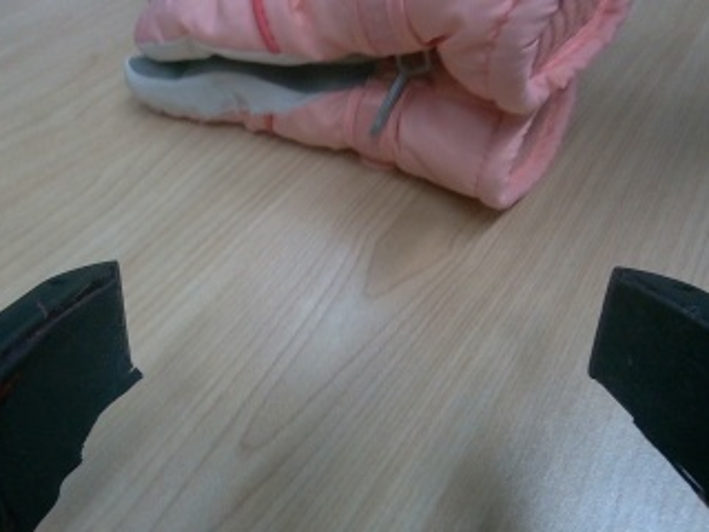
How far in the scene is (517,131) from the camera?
157 millimetres

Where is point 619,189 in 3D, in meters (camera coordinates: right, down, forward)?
(0.096, -0.028, 0.184)

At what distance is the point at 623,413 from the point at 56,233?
19.8cm

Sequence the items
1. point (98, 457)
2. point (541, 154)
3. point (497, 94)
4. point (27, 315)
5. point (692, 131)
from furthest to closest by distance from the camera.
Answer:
point (692, 131) > point (541, 154) > point (497, 94) > point (98, 457) > point (27, 315)

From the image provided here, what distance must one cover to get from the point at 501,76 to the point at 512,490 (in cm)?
10.9

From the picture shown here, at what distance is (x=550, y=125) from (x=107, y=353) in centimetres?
16.0

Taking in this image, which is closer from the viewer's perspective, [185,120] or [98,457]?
[98,457]

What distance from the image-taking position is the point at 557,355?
141 mm

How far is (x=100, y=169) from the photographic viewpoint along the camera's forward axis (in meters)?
0.201

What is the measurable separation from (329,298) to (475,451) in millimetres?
62

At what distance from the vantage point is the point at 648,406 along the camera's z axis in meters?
0.083

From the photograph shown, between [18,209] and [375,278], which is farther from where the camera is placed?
[18,209]

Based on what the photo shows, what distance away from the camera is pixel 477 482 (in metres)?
0.120

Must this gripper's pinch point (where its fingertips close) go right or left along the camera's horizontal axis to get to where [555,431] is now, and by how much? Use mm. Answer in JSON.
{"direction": "right", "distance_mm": 51}

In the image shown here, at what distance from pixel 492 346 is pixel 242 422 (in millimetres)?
75

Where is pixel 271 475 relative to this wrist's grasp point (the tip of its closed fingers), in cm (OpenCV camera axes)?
(-2.1, 4.6, 0.7)

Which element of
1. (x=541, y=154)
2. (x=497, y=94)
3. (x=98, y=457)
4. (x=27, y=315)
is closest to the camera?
(x=27, y=315)

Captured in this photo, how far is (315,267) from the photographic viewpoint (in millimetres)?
164

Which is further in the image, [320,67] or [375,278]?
[320,67]

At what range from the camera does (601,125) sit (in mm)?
208

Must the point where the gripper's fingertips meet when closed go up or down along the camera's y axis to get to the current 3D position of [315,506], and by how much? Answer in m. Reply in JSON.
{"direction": "down", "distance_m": 0.051}

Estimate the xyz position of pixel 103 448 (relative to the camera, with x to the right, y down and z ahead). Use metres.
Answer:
(-0.069, 0.050, 0.125)

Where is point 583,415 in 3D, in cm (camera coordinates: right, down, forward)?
(6.0, 3.9, 13.1)

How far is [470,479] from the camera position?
0.120 m

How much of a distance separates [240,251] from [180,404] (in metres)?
0.058

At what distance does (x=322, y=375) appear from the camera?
139 millimetres

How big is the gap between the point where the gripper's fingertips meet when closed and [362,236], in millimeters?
61
